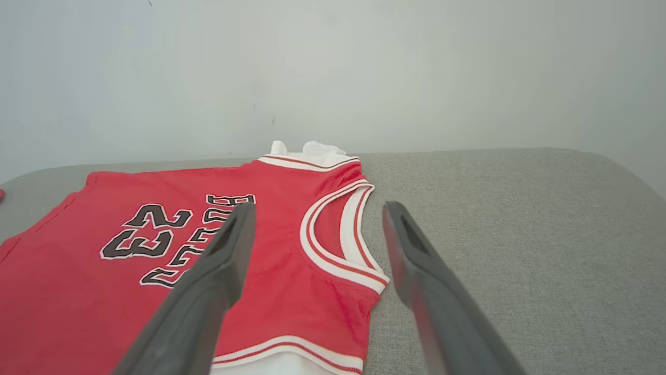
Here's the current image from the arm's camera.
**Depth-wise, how much farther is pixel column 226, row 80 than the garment at column 74, row 269, in inches? Answer in JSON.**
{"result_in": 11.8}

**Report the depth difference of pixel column 591, row 196 with respect to pixel column 261, row 356. (Unit: inches) Answer in JSON.**
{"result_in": 5.1}

**Which of pixel column 74, row 214 and pixel column 551, row 288 is the camera farther from? Answer in JSON.**
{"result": "pixel column 74, row 214"}

**Report the depth value at pixel column 144, row 111. (Unit: inches) Answer in JSON.**
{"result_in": 26.3}

**please estimate depth for pixel column 567, row 199
(Unit: inches) Answer in JSON.**
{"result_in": 13.3}

